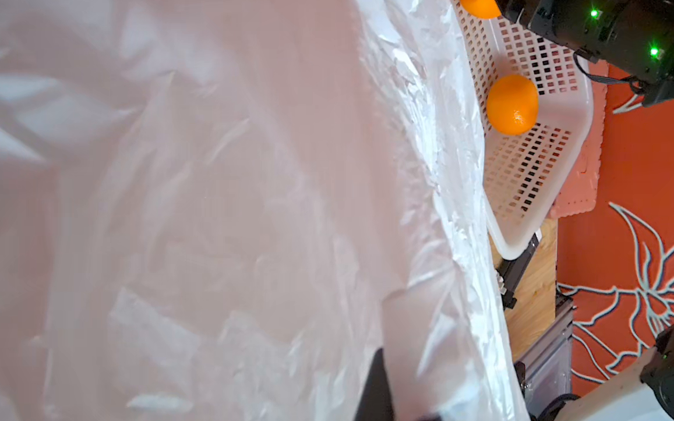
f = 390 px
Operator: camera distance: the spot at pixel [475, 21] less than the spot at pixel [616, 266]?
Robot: Yes
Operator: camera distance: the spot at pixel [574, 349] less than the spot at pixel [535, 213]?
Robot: No
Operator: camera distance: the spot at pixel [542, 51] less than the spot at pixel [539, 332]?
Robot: Yes
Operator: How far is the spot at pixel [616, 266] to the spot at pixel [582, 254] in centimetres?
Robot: 6.4 centimeters
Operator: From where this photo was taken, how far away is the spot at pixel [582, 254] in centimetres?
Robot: 74.5 centimeters
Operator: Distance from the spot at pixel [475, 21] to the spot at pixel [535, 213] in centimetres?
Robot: 23.6 centimeters
